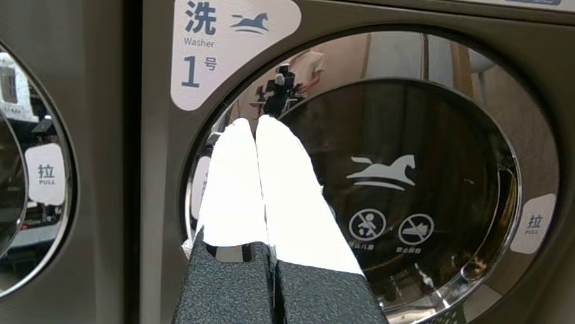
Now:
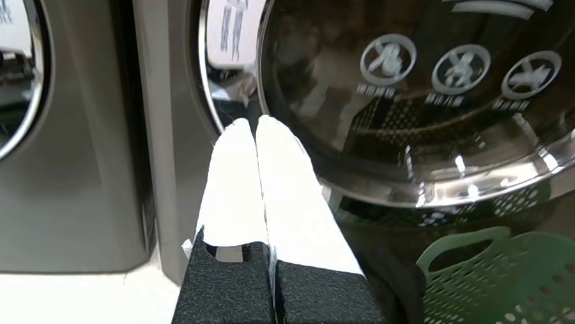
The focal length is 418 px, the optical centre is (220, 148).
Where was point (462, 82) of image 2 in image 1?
[370, 233]
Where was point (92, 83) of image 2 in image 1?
[102, 229]
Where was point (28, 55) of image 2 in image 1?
[59, 207]
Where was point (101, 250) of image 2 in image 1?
out of view
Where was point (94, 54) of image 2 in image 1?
[107, 208]
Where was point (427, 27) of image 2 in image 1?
[339, 196]
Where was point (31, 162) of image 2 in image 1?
[39, 294]
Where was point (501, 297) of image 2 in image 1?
out of view
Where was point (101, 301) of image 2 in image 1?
out of view
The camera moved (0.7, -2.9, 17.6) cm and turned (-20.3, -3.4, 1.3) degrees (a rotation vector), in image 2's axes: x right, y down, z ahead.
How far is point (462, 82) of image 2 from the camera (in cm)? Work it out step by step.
In image 1: (370, 233)
Lens distortion: small
Without the rotation = (370, 233) rotated by (20.3, 3.4, -1.3) degrees = (398, 80)
Parallax in x = 398 − 462 = -64 px
Pixels from centre = 398 − 220 = 178 px
Depth = (focal length × move right − pixels from centre × move ahead) / parallax = (418 × 0.7 − 178 × 17.6) / (-64) = (292.6 − 3132.8) / (-64) = -2840.2 / (-64) = 44.4 cm
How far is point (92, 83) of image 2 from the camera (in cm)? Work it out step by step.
In image 1: (102, 229)
Lens distortion: small
Without the rotation = (102, 229) rotated by (20.3, 3.4, -1.3) degrees = (129, 82)
Parallax in x = 129 − 92 = 37 px
Pixels from centre = 129 − 220 = -91 px
Depth = (focal length × move right − pixels from centre × move ahead) / parallax = (418 × 0.7 − (-91) × 17.6) / 37 = (292.6 − (-1601.6)) / 37 = 1894.2 / 37 = 51.2 cm
